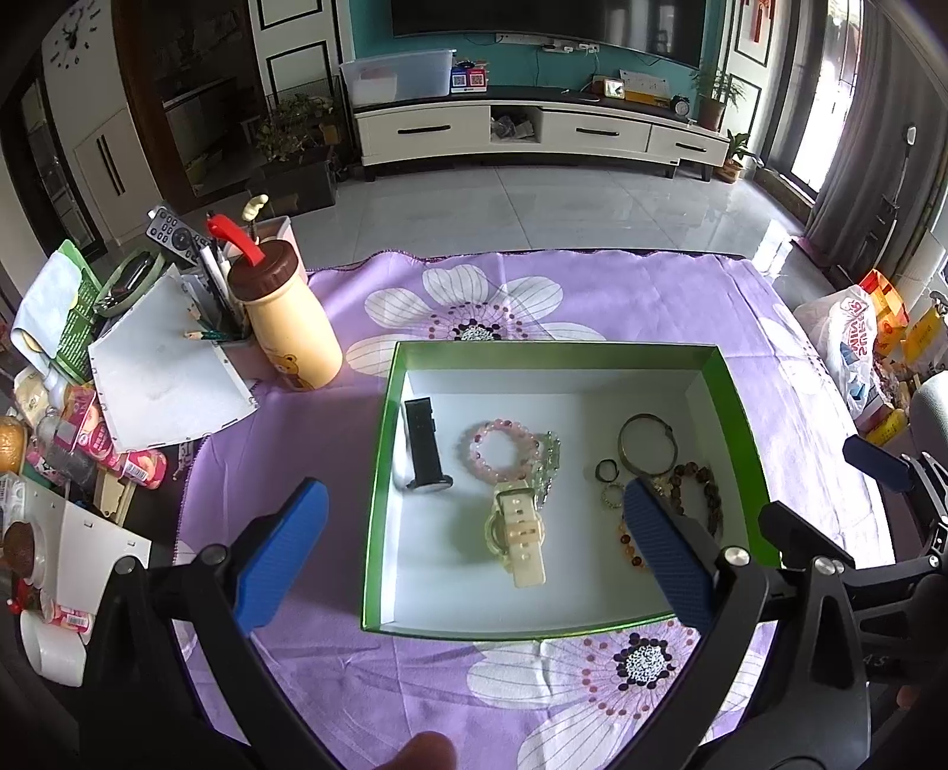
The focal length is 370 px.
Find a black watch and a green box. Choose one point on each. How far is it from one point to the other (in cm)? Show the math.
Black watch: at (424, 445), depth ~ 24.8 cm
Green box: at (737, 409), depth ~ 23.6 cm
Difference across the image ~ 24.7 cm
Depth difference = 24.8 - 23.6 = 1.2 cm
Total distance = sqrt(difference across the image**2 + depth difference**2) = sqrt(24.7**2 + 1.2**2) = 24.7 cm
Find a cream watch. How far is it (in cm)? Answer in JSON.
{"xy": [521, 536], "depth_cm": 20.2}
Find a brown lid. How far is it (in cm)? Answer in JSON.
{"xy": [265, 278], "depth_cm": 23.3}
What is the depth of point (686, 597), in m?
0.064
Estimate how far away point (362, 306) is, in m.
0.403
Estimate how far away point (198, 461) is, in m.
0.278
